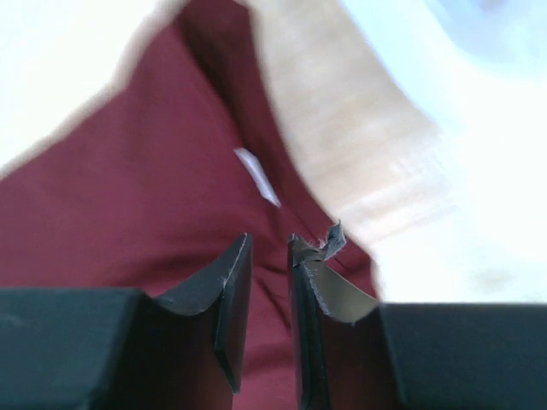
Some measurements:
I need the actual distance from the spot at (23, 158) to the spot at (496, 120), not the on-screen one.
34.1 centimeters
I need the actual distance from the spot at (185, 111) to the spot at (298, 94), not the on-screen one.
7.6 centimeters
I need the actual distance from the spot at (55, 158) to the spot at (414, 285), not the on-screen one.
28.2 centimeters
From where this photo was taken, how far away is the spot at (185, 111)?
21.7 centimeters
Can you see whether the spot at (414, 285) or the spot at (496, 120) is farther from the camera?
the spot at (414, 285)
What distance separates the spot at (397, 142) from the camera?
18.1 centimeters
